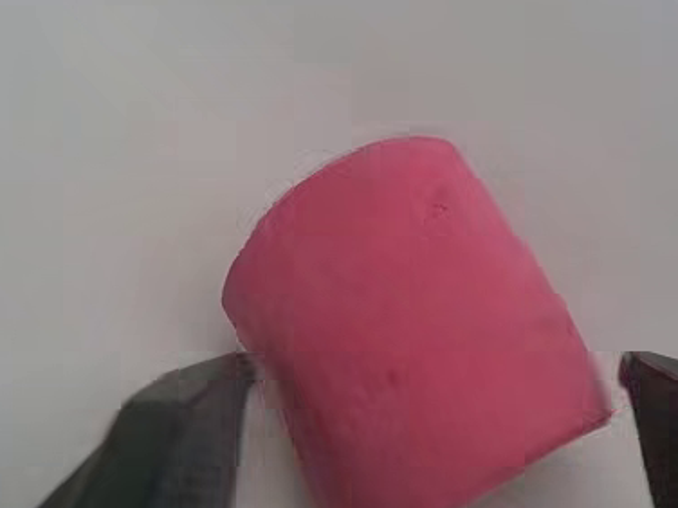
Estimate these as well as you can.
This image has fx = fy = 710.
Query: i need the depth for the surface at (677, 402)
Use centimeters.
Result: 8.3 cm
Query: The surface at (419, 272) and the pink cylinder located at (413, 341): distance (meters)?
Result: 0.009 m
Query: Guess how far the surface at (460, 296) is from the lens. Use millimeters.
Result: 92 mm
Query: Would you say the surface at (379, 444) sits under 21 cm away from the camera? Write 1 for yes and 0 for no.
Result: 1
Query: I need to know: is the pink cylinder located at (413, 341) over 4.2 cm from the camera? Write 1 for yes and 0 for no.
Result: 1
